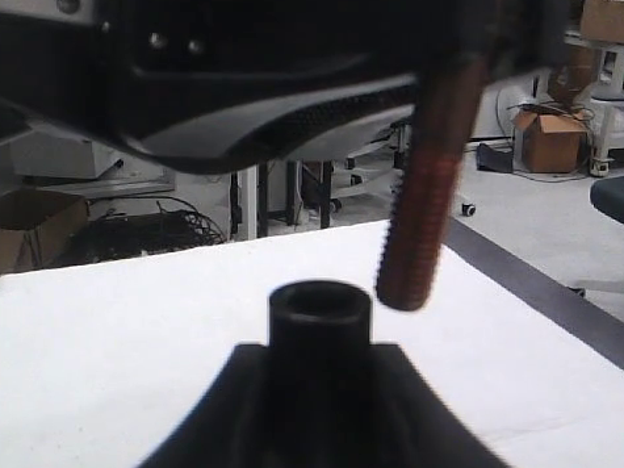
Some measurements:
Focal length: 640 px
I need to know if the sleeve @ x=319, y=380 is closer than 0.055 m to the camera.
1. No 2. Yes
1. No
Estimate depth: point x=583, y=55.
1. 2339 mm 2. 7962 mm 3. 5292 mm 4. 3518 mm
4. 3518 mm
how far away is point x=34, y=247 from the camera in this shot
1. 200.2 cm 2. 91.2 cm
1. 200.2 cm
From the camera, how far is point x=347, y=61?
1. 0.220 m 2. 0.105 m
2. 0.105 m
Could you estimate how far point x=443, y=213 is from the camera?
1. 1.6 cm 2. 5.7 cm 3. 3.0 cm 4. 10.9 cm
4. 10.9 cm
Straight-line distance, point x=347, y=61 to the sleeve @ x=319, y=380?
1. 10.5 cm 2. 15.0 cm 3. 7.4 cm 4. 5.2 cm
4. 5.2 cm
